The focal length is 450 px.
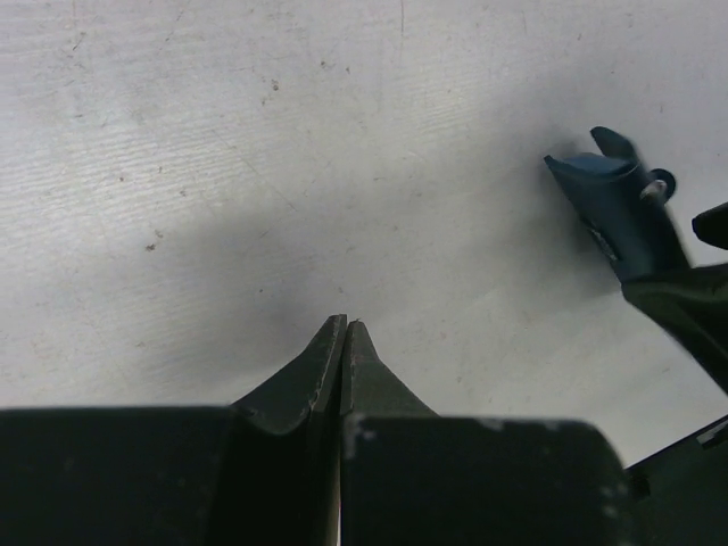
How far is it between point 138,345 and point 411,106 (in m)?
0.161

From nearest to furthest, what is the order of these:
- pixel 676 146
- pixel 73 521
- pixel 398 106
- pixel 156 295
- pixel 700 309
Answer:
pixel 73 521 → pixel 700 309 → pixel 156 295 → pixel 398 106 → pixel 676 146

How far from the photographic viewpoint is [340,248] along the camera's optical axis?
20.8 centimetres

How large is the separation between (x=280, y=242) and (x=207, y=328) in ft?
0.159

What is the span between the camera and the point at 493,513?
29mm

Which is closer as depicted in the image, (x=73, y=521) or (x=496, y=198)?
(x=73, y=521)

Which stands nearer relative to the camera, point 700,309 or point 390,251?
point 700,309

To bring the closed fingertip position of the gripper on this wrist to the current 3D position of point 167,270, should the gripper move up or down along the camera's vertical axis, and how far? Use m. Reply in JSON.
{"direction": "up", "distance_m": 0.020}

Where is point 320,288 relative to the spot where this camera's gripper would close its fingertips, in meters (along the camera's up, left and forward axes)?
(0.012, 0.014, 0.058)

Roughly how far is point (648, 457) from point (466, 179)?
0.237 m

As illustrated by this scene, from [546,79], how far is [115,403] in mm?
259

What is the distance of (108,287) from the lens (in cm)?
17.8

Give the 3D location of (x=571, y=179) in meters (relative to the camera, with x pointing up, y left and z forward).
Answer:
(0.047, -0.099, 0.210)

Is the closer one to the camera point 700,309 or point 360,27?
point 700,309

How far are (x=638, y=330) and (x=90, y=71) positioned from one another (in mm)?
318

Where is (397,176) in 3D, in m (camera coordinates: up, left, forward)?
(0.048, -0.017, 0.213)

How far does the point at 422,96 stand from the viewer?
0.212 meters

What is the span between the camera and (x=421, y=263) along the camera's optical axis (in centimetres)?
22.3

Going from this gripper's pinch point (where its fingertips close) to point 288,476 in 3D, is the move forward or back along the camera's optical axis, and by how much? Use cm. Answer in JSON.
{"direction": "back", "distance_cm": 9.9}

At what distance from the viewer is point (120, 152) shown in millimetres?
173

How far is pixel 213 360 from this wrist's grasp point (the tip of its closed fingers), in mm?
78

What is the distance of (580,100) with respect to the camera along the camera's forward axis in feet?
0.794

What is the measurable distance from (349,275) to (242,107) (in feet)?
0.284

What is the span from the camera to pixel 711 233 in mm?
202

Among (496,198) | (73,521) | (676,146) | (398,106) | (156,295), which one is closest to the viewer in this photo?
(73,521)

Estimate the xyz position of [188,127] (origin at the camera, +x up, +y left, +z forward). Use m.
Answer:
(0.061, 0.070, 0.180)

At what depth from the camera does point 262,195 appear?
0.193 m
